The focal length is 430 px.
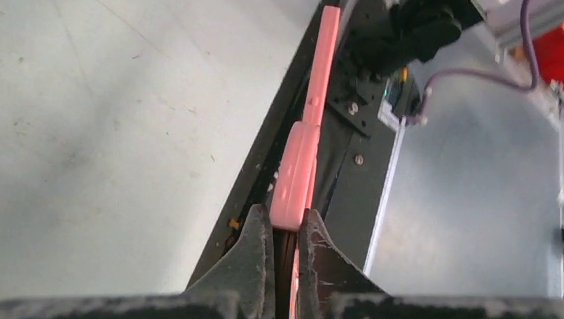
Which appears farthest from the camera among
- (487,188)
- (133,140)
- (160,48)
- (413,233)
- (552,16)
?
(552,16)

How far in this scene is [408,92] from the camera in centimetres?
52.5

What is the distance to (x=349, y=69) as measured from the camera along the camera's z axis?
45.7 centimetres

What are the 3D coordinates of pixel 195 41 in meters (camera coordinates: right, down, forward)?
(-0.073, -0.099, 0.366)

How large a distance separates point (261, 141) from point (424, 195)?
217mm

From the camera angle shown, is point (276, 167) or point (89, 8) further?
point (276, 167)

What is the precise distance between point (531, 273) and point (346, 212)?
0.350 meters

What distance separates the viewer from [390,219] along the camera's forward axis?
1.431 ft

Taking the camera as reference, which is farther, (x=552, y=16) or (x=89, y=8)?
(x=552, y=16)

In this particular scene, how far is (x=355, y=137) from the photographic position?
438 mm

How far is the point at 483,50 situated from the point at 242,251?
0.715m

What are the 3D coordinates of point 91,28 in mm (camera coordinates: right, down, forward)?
(-137, -95, 315)

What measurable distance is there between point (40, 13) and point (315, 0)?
0.282m

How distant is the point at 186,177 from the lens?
32.4 cm

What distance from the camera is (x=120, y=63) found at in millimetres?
321

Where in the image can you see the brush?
(311, 114)

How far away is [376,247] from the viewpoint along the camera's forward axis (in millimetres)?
412

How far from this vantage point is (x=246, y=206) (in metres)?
0.351
